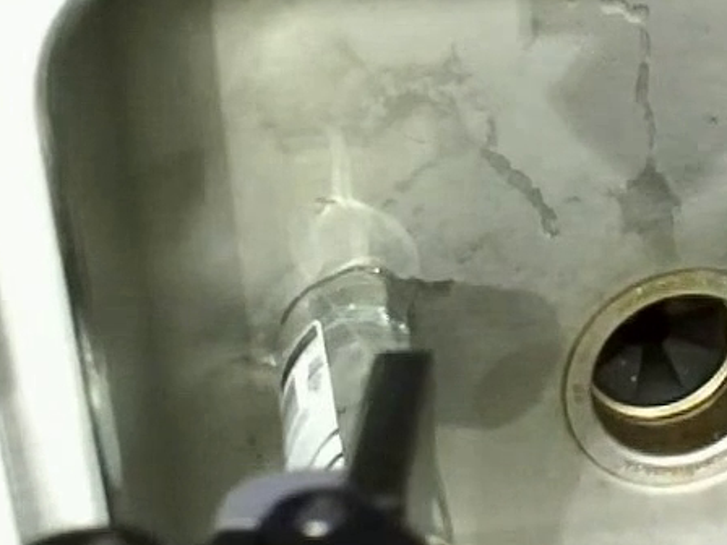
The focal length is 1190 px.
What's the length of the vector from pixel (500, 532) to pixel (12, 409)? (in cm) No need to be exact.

Roughly 28 centimeters

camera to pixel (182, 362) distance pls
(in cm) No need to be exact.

Roughly 50 centimeters

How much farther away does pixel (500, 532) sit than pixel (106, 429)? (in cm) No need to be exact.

Roughly 19 centimeters

